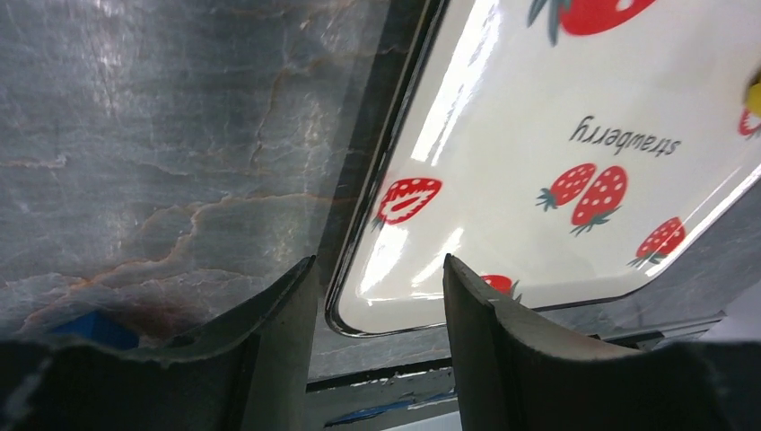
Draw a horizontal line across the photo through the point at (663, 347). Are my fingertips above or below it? above
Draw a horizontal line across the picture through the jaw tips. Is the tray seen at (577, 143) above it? yes
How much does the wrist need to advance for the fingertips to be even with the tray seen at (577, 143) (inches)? 3.9 in
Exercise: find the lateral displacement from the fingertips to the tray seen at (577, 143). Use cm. right by 11.6 cm
